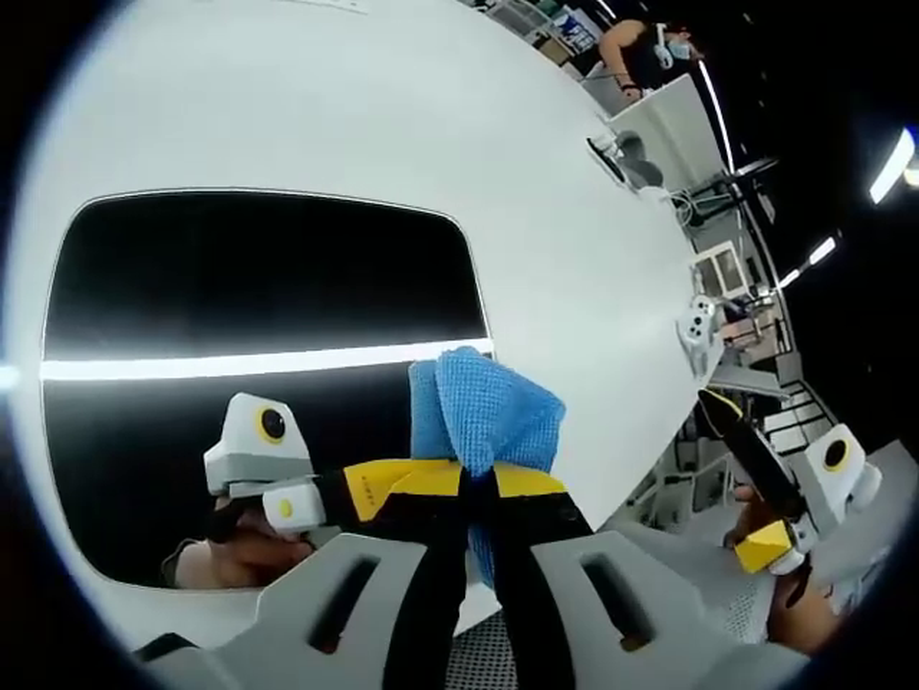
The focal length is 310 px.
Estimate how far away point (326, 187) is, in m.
0.131
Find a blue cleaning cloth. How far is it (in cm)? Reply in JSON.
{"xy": [480, 416], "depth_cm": 11.7}
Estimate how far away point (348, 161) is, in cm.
14.3
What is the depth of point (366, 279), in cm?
13.1
